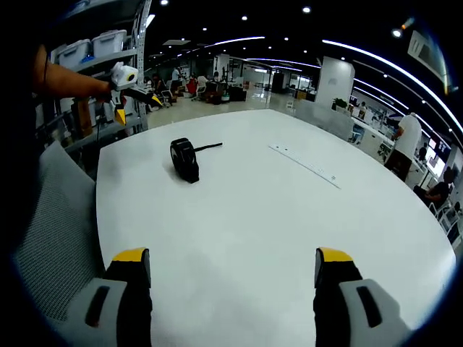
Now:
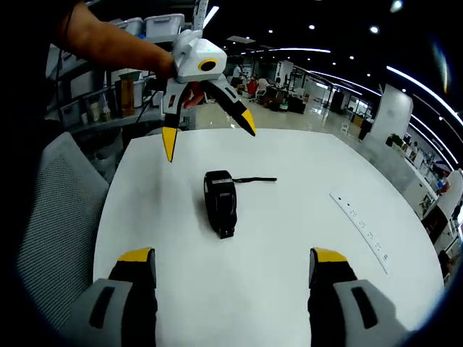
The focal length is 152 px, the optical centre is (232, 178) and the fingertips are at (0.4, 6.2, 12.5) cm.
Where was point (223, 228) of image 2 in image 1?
[191, 177]
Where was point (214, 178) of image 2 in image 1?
[178, 142]
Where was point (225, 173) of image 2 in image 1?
[185, 139]
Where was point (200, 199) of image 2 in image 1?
[169, 167]
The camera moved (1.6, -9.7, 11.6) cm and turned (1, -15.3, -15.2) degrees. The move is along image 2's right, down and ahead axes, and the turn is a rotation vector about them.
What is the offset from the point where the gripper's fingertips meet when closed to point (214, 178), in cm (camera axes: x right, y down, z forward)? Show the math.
Match in image 1: (178, 142)
Lens distortion: too large to triangulate
Estimated depth ≈ 24.4 cm
Right of the camera = (x - centre x) × depth / focal length = (214 - 232) × 24.4 / 152 = -2.9 cm
Down from the camera = (y - centre y) × depth / focal length = (178 - 178) × 24.4 / 152 = 0.0 cm
From the fingertips = (right, down, depth) - fingertips = (-2.9, 0.0, 24.4) - (0.4, 6.2, 12.5) = (-3.3, -6.2, 11.9) cm
Between the fingers? no
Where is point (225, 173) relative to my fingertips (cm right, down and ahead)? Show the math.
Match in image 1: (185, 139)
Lens distortion: too large to triangulate
Estimated depth ≈ 25.5 cm
Right of the camera = (x - centre x) × depth / focal length = (225 - 232) × 25.5 / 152 = -1.2 cm
Down from the camera = (y - centre y) × depth / focal length = (173 - 178) × 25.5 / 152 = -0.8 cm
From the fingertips = (right, down, depth) - fingertips = (-1.2, -0.8, 25.5) - (0.4, 6.2, 12.5) = (-1.6, -7.0, 13.0) cm
Between the fingers? no
